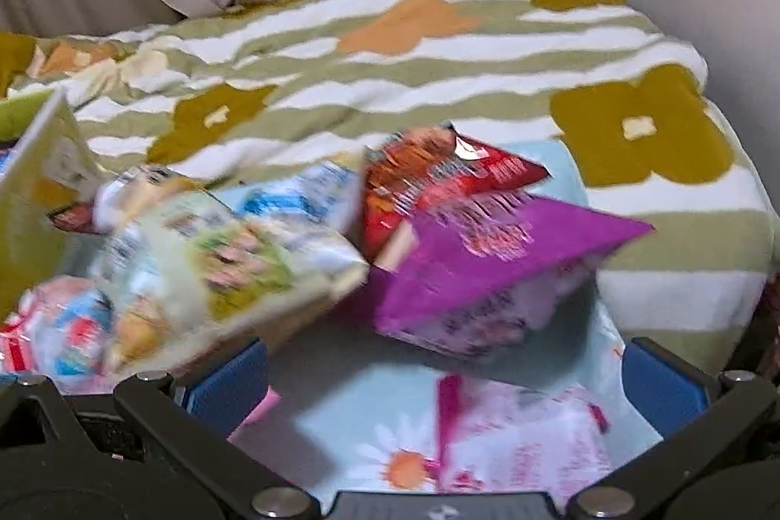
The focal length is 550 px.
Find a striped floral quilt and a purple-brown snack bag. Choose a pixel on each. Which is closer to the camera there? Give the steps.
Striped floral quilt: pixel (521, 52), depth ~ 93.0 cm
Purple-brown snack bag: pixel (484, 272), depth ~ 25.4 cm
Depths: 25.4 < 93.0
Closer to the camera: purple-brown snack bag
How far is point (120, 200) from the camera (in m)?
0.328
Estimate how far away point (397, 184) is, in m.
0.330
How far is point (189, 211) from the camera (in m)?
0.257
